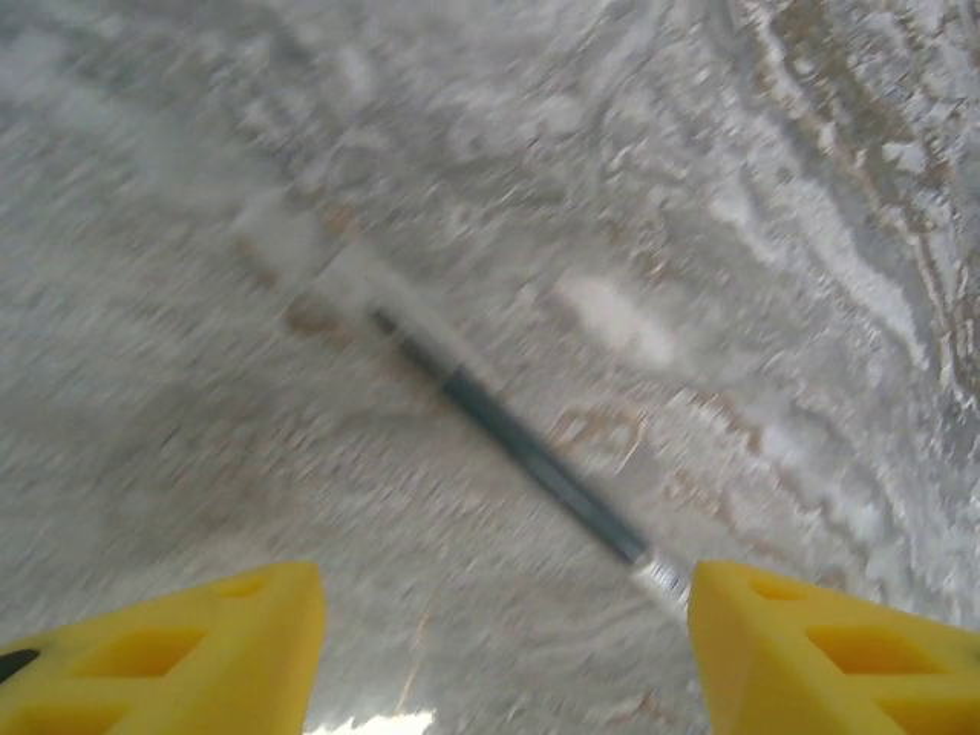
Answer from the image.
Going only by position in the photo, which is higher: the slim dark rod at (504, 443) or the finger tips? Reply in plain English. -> The slim dark rod at (504, 443) is higher in the photo.
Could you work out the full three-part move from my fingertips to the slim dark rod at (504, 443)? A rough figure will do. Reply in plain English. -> For the tool tip to get to the slim dark rod at (504, 443), move it 0 centimetres to the left, 1 centimetre up and 3 centimetres forward.
